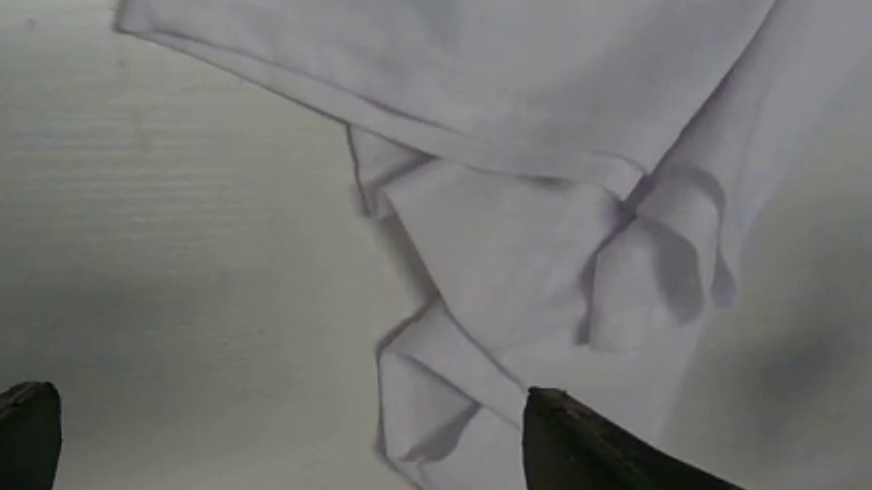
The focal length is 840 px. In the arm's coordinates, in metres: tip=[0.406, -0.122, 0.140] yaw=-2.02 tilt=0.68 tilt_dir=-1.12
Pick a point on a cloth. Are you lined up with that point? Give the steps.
Cloth: pixel (580, 15)
Going straight down, the gripper lands at: (116, 230)
Gap right in the picture ~ 0.171 m
Gap up in the picture ~ 0.061 m
Picture right, in the arm's axes = (cos(yaw), sin(yaw)) = (cos(-2.02), sin(-2.02)) = (-0.434, -0.901)
Picture up, in the arm's axes = (-sin(yaw), cos(yaw)) = (0.901, -0.434)
Move = gap right * picture right + gap up * picture up = 0.171 * (-0.434, -0.901) + 0.061 * (0.901, -0.434) = (-0.019, -0.181) m
New position = tip + move = (0.406, -0.122) + (-0.019, -0.181) = (0.387, -0.303) m
Distance to move = sqrt((-0.019)**2 + (-0.181)**2) = 0.182 m
Lined up (within 0.02 m)? 0.182 >= 0.02, so no
